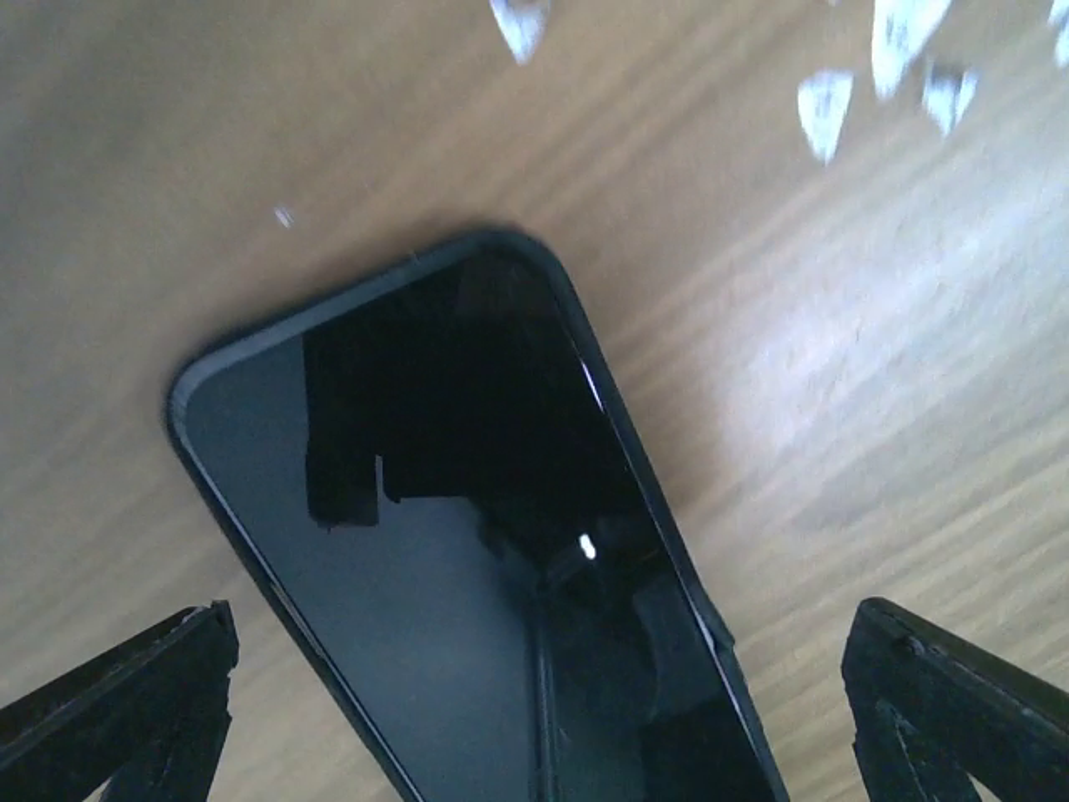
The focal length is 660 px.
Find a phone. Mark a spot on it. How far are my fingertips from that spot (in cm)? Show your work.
Where the fingertips would meet: at (537, 643), depth: about 9.5 cm
Phone: at (413, 455), depth: about 11.9 cm
Forward = object depth - fingertip depth = 11.9 - 9.5 = 2.4 cm
Right of the fingertips: about -2.2 cm
Down from the fingertips: about -2.6 cm
Straight-line distance = sqrt(forward^2 + right^2 + down^2) = sqrt(2.4^2 + (-2.2)^2 + (-2.6)^2) = 4.2 cm
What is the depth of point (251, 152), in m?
0.109
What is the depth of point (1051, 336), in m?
0.119
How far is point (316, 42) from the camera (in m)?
0.104
